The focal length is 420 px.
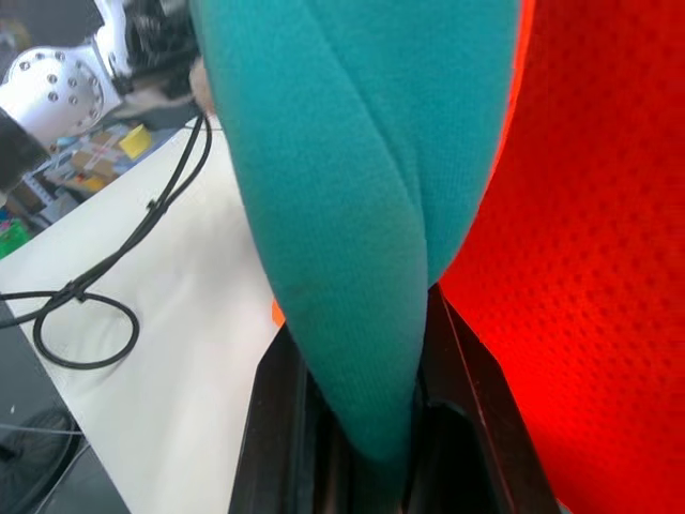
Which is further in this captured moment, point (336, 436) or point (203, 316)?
point (203, 316)

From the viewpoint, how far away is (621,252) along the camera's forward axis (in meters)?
0.115

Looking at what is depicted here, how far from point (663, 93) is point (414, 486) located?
9.4 centimetres

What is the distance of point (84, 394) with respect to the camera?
1.147 ft

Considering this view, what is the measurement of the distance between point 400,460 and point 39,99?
1.004 ft

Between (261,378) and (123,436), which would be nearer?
(261,378)

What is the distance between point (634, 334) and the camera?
0.405ft

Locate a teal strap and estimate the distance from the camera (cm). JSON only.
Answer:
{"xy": [354, 269], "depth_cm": 5.4}

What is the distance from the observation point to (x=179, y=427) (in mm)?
289

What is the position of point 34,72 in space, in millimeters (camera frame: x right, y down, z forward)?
(-188, -115, 260)

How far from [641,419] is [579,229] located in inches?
2.64

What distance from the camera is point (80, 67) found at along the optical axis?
262 mm

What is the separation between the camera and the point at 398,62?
0.055 m

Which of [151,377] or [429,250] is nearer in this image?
[429,250]

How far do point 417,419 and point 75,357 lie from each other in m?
0.393

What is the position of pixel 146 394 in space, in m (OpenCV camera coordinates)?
(-0.146, 0.106, 0.322)

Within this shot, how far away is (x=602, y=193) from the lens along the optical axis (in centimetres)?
11.0

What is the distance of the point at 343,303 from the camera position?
5.5 centimetres
